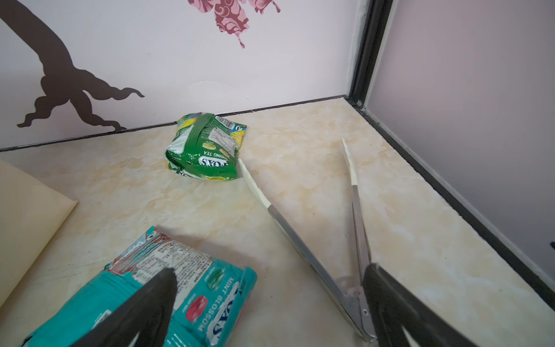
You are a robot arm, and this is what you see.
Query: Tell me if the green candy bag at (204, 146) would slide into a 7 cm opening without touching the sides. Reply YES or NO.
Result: NO.
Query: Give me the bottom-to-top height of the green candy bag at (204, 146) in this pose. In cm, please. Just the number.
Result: 5.5
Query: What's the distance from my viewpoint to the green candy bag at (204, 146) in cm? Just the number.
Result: 28.0
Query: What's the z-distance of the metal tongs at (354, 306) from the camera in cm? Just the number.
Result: 17.1
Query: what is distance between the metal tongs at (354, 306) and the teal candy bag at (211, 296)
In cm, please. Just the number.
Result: 12.4
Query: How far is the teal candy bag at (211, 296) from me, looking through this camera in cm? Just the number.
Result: 16.4
